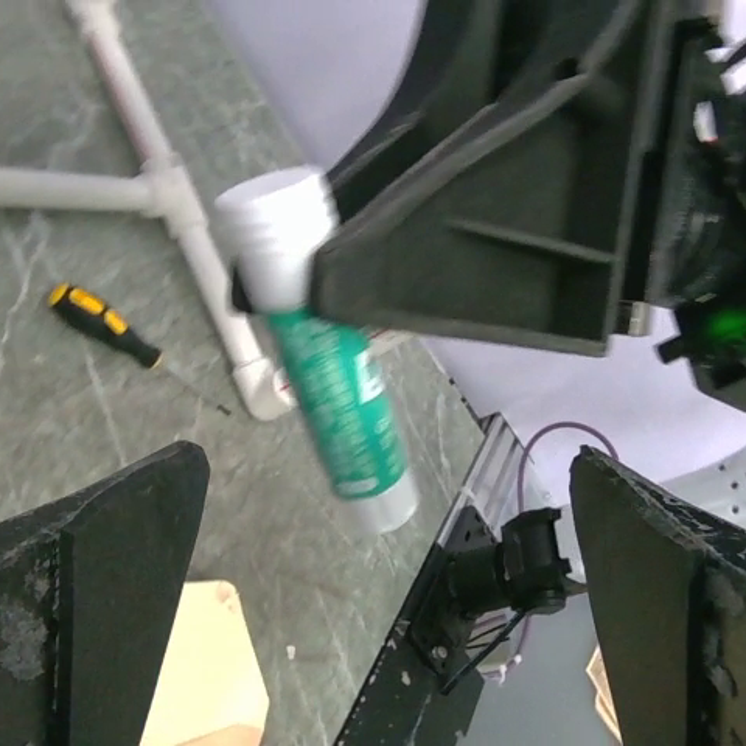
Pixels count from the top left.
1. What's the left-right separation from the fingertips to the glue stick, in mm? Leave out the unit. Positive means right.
-18
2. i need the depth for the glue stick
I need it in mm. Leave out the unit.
115
